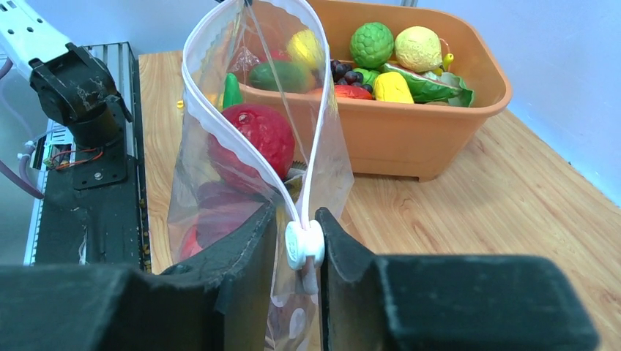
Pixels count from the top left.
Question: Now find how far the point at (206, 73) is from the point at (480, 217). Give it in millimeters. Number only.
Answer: 449

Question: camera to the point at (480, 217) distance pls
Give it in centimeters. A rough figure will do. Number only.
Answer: 47

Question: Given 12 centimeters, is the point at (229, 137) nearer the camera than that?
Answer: No.

